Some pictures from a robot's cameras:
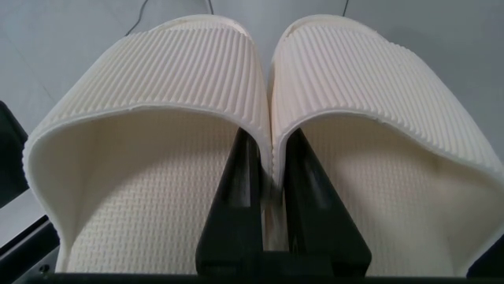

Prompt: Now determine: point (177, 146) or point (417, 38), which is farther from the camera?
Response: Point (417, 38)

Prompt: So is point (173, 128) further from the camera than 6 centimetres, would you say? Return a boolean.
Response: True

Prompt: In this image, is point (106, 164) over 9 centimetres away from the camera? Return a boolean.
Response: True

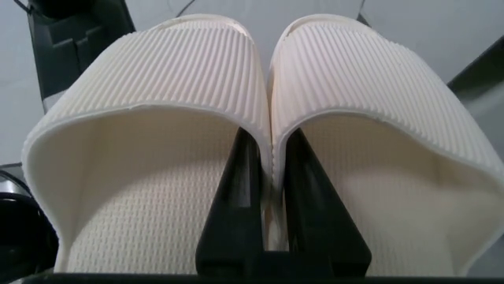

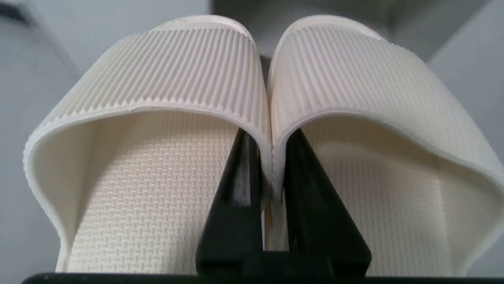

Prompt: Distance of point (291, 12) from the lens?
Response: 27.3 centimetres

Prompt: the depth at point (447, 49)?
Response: 26.4 centimetres

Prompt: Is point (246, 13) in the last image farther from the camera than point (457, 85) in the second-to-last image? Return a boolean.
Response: False

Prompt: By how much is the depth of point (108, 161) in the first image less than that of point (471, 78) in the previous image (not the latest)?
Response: 39.4 centimetres

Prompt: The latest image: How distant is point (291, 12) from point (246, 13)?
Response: 5.2 centimetres

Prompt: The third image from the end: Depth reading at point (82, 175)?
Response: 12.2 centimetres

